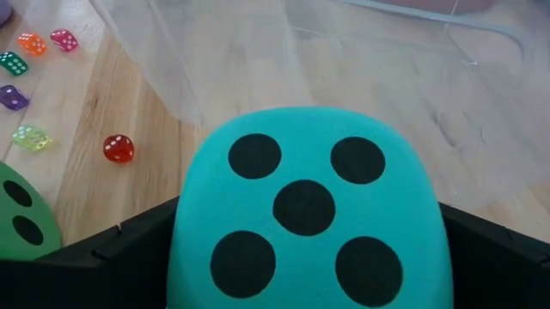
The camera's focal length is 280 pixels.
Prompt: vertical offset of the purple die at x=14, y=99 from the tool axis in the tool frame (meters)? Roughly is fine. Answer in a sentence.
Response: For the arm to point straight at the purple die at x=14, y=99, its up/down shift in gripper coordinates is 0.02 m up.

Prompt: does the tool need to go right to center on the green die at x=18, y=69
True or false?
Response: False.

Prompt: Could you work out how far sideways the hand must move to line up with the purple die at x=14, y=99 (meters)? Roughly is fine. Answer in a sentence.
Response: For the fingers to line up with the purple die at x=14, y=99, the hand should shift 0.21 m to the left.

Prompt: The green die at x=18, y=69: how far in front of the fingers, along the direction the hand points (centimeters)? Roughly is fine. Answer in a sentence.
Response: Along where the gripper points, the separation between its tips and the green die at x=18, y=69 is 15 cm.

